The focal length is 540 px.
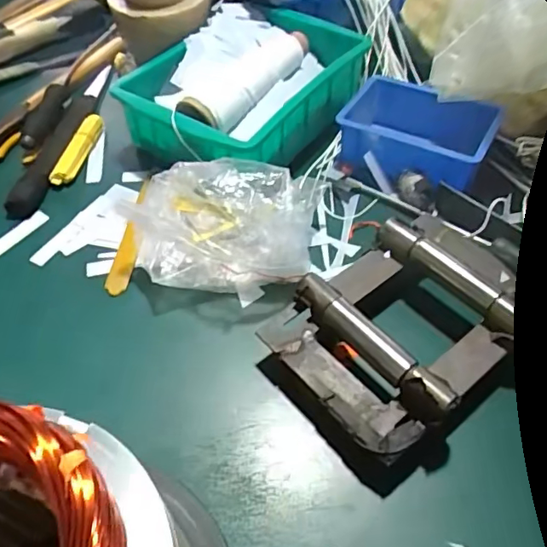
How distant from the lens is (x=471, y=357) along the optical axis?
37.9 cm

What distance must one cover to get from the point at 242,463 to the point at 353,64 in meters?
0.419

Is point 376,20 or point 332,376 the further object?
point 376,20

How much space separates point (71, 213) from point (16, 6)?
395mm

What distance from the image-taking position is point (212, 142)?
478 millimetres

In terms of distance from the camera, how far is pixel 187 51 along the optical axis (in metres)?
0.568

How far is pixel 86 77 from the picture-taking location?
64.5cm

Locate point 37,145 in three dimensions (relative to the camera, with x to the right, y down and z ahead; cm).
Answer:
(-24.8, -13.5, 56.6)

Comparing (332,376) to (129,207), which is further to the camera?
(129,207)

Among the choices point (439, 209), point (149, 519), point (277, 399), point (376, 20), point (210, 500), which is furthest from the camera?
point (376, 20)

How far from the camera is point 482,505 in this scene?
1.136ft

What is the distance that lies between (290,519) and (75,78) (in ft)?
1.834

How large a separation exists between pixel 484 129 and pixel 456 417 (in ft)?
0.937

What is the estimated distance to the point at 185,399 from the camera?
411mm

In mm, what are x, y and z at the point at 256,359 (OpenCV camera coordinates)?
(-14, 67, 422)

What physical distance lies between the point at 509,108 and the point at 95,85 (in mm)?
460

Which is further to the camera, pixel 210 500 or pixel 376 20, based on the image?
pixel 376 20

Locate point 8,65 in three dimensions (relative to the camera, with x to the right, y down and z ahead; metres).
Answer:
(-0.332, -0.261, 0.675)

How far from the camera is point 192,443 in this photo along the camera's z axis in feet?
1.254

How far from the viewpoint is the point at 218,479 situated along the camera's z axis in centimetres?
36.4

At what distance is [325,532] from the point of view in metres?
0.341

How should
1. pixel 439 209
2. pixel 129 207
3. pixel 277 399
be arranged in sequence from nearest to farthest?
pixel 277 399 < pixel 129 207 < pixel 439 209

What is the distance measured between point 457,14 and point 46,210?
0.452 m
